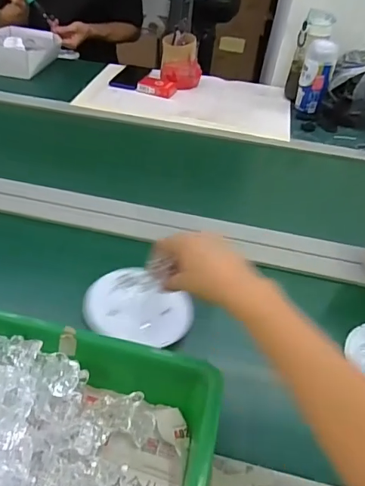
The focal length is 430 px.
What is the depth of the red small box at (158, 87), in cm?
109.5
